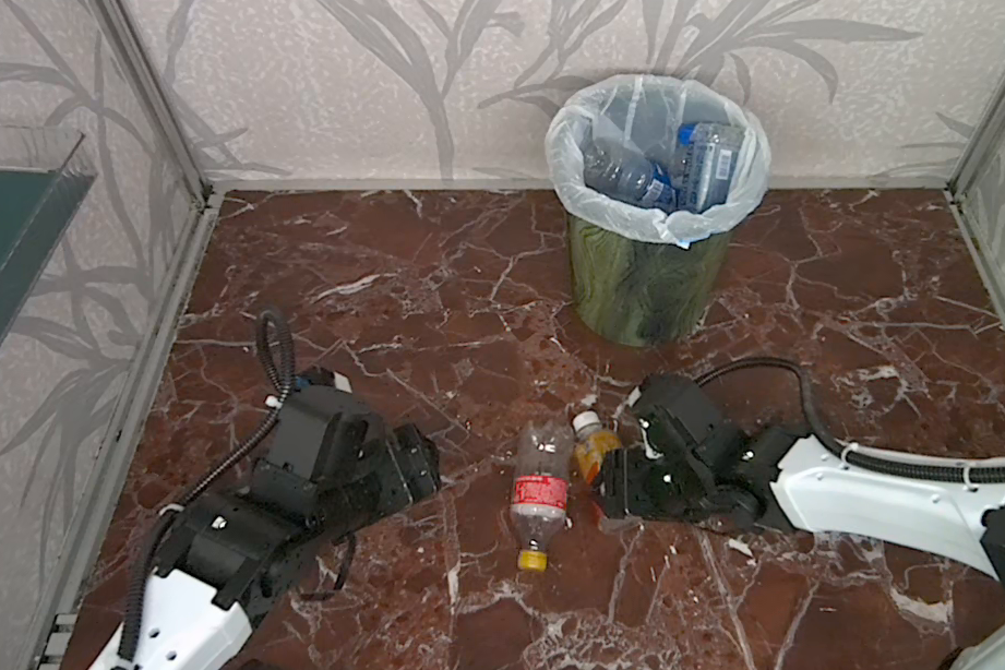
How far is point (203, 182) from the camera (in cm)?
126.2
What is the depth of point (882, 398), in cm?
101.2
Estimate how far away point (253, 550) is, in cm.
52.2
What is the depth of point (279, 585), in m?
0.535
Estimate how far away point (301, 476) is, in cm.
57.7
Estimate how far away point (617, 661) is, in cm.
81.0
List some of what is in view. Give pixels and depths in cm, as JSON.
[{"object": "clear ribbed bottle blue cap", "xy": [713, 150], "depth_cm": 91.3}, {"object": "clear crumpled bottle white cap", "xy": [612, 165], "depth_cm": 97.8}, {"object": "white plastic bin liner", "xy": [655, 103], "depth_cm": 98.8}]
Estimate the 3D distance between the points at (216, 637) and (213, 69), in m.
0.835
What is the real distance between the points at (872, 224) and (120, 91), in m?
1.079
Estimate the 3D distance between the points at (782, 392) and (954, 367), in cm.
23.3
